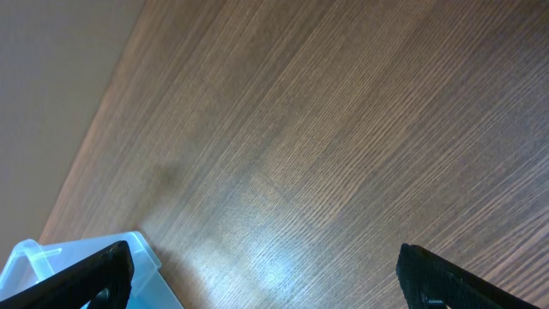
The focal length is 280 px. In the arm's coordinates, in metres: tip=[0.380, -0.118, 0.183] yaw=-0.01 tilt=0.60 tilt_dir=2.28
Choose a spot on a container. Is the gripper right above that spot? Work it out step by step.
Container: pixel (37, 261)
Spot straight below the gripper: (356, 191)
Offset right in the picture ≈ -0.297 m
Offset up in the picture ≈ -0.075 m
Picture right, in the arm's axes = (cos(yaw), sin(yaw)) = (cos(-0.01), sin(-0.01)) = (1.000, -0.010)
Picture up, in the arm's axes = (-sin(yaw), cos(yaw)) = (0.010, 1.000)
Move = offset right × picture right + offset up × picture up = -0.297 × (1.000, -0.010) + (-0.075) × (0.010, 1.000) = (-0.298, -0.072) m
New position = tip + move = (0.380, -0.118) + (-0.298, -0.072) = (0.082, -0.190) m
Distance to move = √((-0.298)² + (-0.072)²) = 0.307 m
Lined up (within 0.02 m)? 0.307 ≥ 0.02, so no
